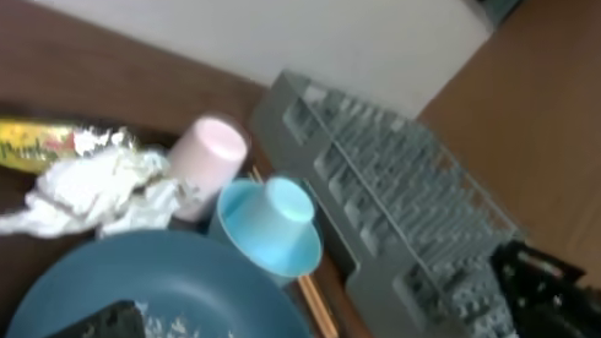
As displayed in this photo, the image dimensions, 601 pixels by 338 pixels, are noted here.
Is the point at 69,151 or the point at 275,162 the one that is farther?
the point at 275,162

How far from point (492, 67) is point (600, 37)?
0.781ft

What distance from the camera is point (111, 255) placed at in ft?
0.915

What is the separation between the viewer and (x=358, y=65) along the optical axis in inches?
34.11

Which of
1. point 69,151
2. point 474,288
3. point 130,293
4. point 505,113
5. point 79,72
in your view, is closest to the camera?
point 130,293

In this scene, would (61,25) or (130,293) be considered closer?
(130,293)

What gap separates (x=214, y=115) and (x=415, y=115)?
2.326 ft

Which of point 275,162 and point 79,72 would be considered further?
point 275,162

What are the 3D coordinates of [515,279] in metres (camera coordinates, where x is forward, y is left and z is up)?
(0.330, -0.189, -0.097)

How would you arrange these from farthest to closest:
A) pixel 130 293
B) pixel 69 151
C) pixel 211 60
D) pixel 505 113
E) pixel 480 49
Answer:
pixel 480 49 → pixel 505 113 → pixel 211 60 → pixel 69 151 → pixel 130 293

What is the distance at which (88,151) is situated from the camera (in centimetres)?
37.2

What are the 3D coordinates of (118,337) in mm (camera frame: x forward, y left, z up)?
(90, 40, -38)

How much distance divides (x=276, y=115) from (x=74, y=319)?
1.274 feet

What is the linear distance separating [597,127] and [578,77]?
0.413 ft

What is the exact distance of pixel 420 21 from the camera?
2.808ft

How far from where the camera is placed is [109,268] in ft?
0.920

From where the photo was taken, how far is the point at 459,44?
972 millimetres

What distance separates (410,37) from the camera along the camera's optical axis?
877 millimetres

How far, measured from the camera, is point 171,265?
0.320 m

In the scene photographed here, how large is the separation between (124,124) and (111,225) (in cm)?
16.6

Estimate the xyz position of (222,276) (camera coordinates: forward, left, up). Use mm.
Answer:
(340, 65, -91)

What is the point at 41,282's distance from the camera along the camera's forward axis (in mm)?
238

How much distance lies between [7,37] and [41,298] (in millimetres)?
342
